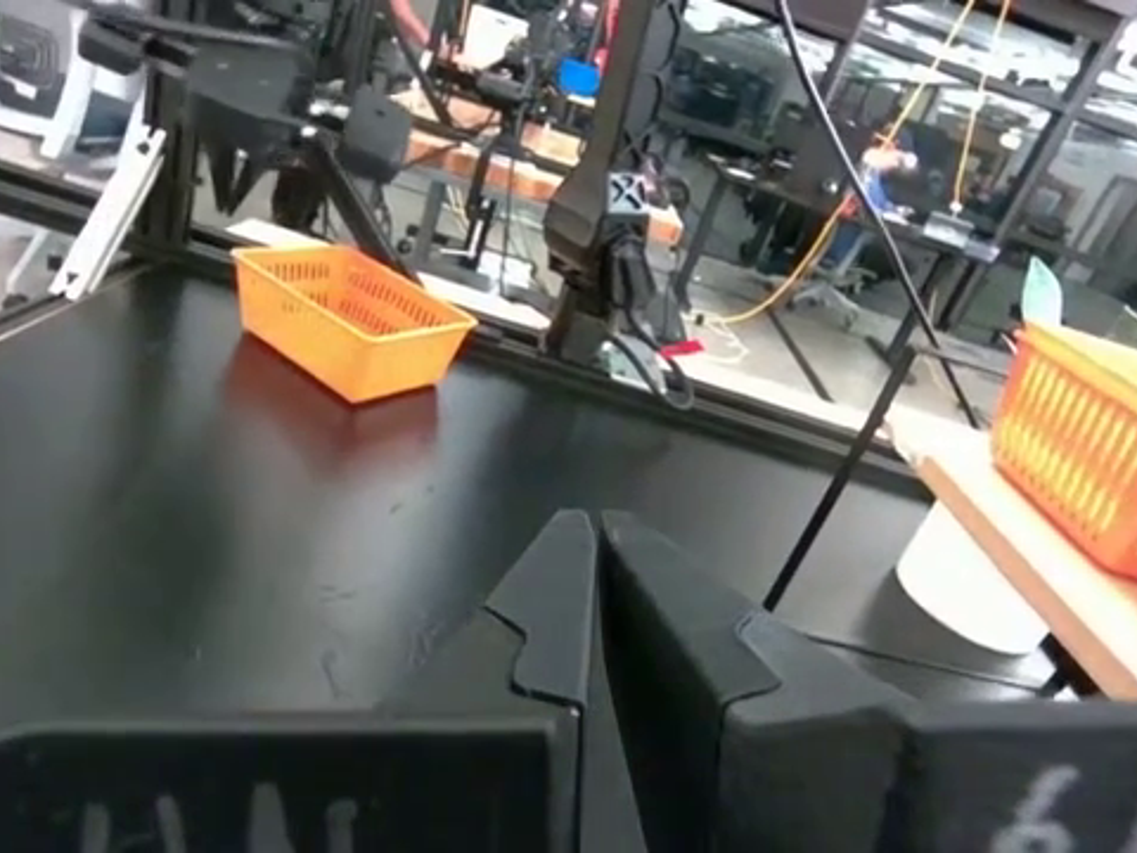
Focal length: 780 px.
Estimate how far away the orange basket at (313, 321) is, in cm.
51.6
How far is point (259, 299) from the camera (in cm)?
52.0
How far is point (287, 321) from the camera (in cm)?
51.0
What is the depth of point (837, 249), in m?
3.54
